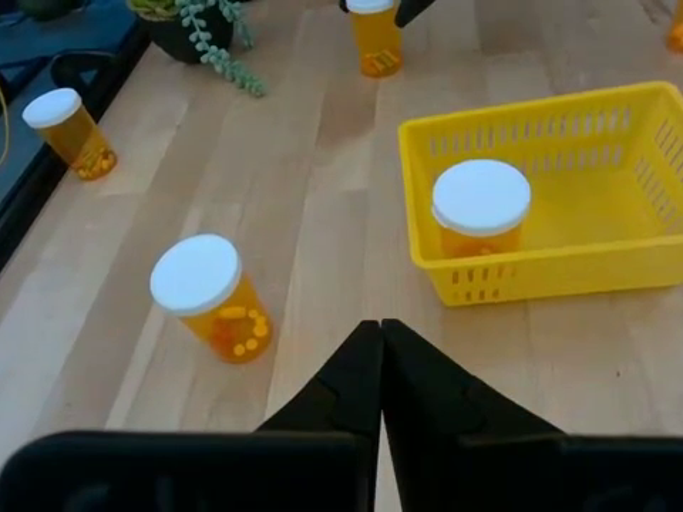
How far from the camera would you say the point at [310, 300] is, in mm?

283

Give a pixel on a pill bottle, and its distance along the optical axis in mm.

[215, 297], 214mm

